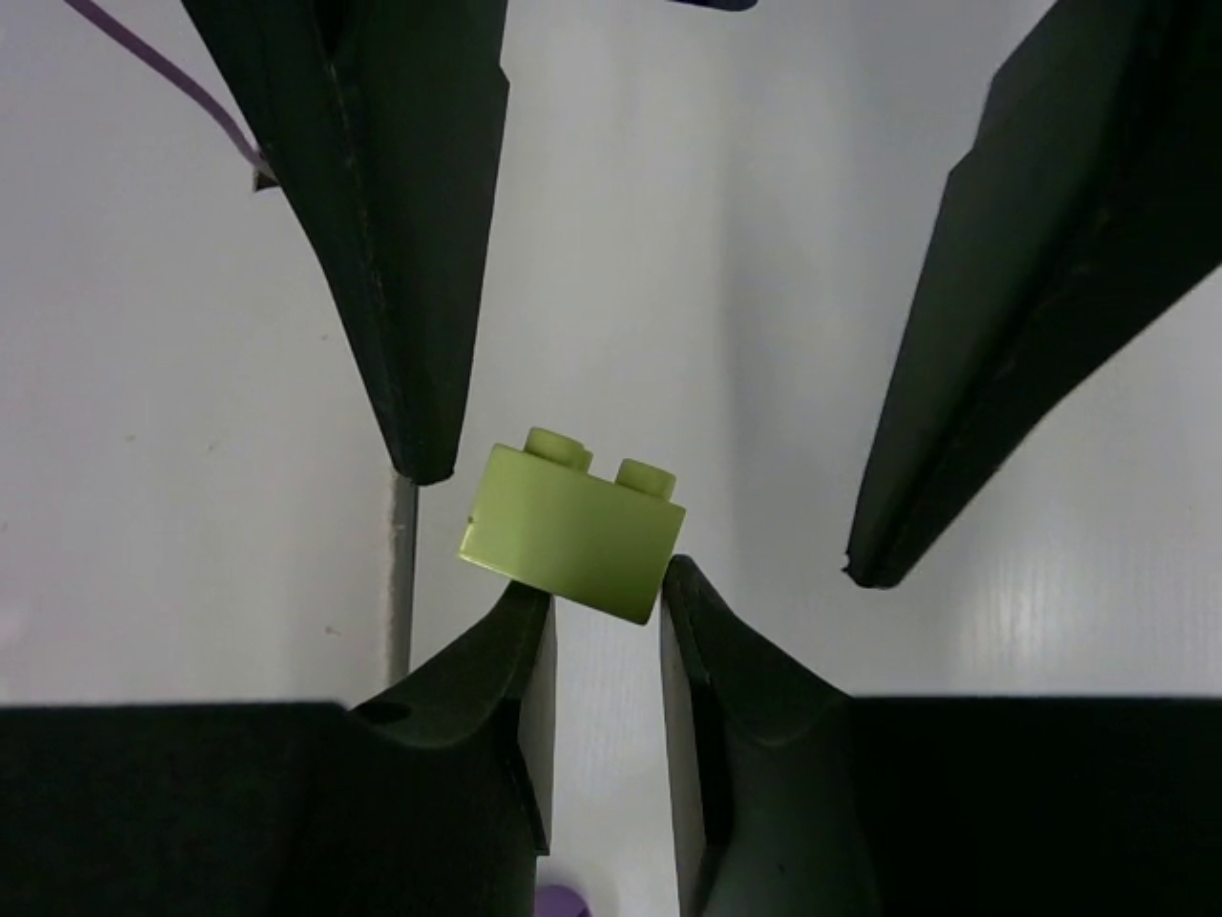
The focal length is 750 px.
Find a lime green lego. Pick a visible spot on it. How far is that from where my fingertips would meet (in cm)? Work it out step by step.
Where the fingertips would meet: pixel (611, 577), depth ≈ 14.9 cm
Lime green lego: pixel (579, 535), depth ≈ 11.9 cm
Ahead = object depth − fingertip depth = 11.9 − 14.9 = -3.0 cm
Right of the fingertips ≈ -0.4 cm
Down from the fingertips ≈ -1.1 cm
Straight-line distance = √(ahead² + right² + down²) = √((-3.0)² + (-0.4)² + (-1.1)²) = 3.2 cm
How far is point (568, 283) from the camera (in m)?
0.40
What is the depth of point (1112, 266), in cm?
6.8
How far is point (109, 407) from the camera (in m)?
0.54
